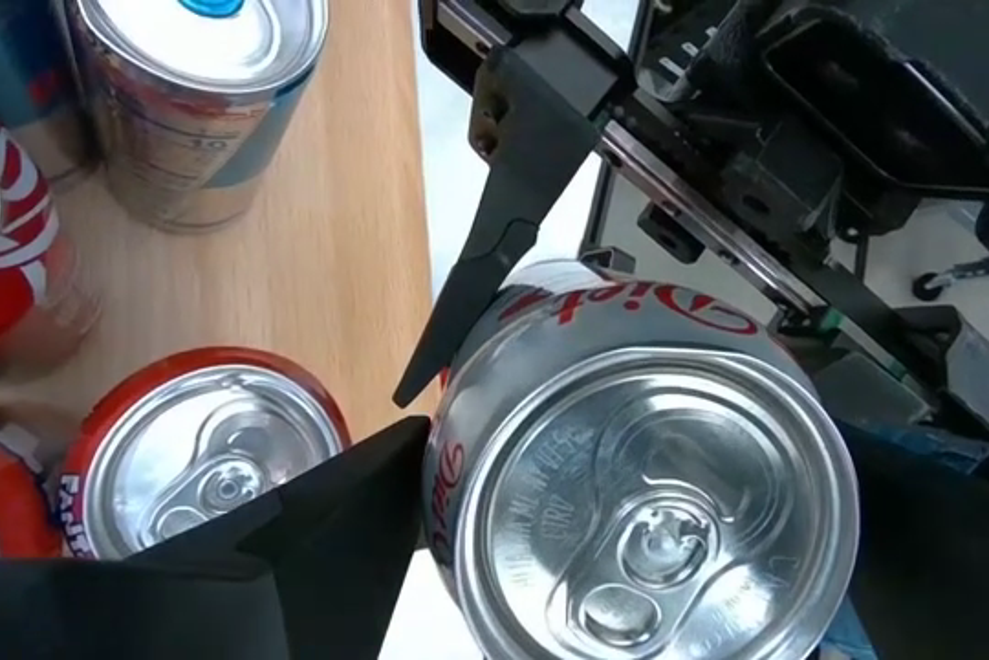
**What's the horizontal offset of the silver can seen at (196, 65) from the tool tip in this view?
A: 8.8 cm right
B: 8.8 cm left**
B

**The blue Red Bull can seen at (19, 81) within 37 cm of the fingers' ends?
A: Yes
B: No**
A

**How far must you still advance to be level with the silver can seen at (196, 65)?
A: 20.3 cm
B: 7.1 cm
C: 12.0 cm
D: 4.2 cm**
D

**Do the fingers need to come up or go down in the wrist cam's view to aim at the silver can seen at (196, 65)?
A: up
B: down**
A

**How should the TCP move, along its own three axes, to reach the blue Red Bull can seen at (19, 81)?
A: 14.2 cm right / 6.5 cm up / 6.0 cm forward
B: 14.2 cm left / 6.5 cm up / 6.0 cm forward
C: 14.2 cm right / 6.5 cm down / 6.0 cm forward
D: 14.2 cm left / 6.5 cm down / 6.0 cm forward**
B

